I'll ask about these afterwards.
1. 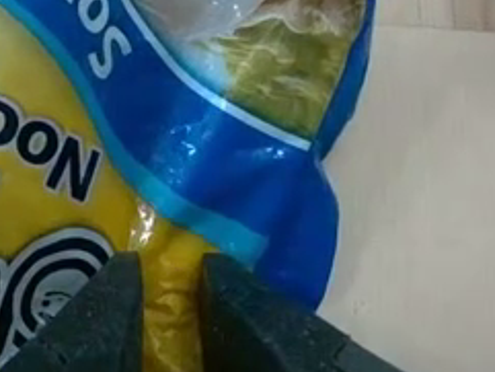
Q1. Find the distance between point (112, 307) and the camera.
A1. Point (112, 307) appears at a camera distance of 8.3 centimetres.

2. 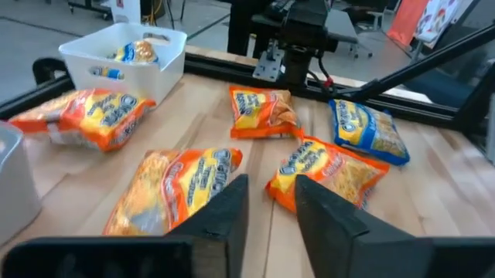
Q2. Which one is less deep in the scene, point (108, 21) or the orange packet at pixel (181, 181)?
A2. The nearer to the camera, of point (108, 21) and the orange packet at pixel (181, 181), is the orange packet at pixel (181, 181).

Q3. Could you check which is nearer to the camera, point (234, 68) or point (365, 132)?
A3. Checking point (234, 68) against point (365, 132), the one with less depth is point (365, 132).

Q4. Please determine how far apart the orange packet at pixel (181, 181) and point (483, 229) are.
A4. A straight line from the orange packet at pixel (181, 181) to point (483, 229) would be 35.6 centimetres long.

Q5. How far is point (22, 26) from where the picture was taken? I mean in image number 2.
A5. The camera is separated from point (22, 26) by 287.5 centimetres.

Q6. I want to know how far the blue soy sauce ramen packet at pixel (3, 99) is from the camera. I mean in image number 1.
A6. The blue soy sauce ramen packet at pixel (3, 99) is at a depth of 8.3 centimetres.

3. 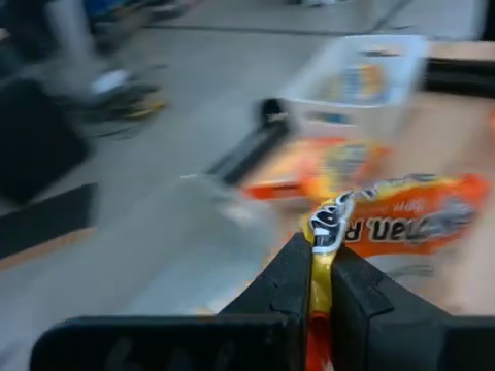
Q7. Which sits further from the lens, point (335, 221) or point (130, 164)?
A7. Of point (130, 164) and point (335, 221), the more distant from the viewpoint is point (130, 164).

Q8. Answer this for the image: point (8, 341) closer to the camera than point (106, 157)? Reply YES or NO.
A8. YES

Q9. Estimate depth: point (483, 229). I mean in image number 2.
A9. Point (483, 229) is at a depth of 29.8 centimetres.

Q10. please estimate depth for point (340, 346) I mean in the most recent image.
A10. The range from the camera to point (340, 346) is 7.4 centimetres.

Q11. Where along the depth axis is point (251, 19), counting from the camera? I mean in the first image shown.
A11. Measured from the camera, point (251, 19) is 10.1 centimetres away.

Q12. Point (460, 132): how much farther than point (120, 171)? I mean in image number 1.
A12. The additional distance from the camera to point (460, 132), beyond point (120, 171), is 3.6 centimetres.

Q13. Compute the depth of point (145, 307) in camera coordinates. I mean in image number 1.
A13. Point (145, 307) lies at roughly 9.6 centimetres from the camera.

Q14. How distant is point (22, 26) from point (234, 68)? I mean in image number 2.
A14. The vector from point (234, 68) to point (22, 26) has a length of 366.5 centimetres.

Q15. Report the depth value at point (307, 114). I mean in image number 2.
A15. The distance from the camera to point (307, 114) is 46.6 centimetres.

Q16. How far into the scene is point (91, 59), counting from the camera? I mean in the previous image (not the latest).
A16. The camera is separated from point (91, 59) by 34.5 centimetres.

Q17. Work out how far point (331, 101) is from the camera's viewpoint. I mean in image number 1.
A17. The camera is separated from point (331, 101) by 10.7 centimetres.

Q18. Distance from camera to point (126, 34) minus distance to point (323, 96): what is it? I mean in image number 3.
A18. Along the optical axis, point (126, 34) is offset behind point (323, 96) by 389.5 centimetres.

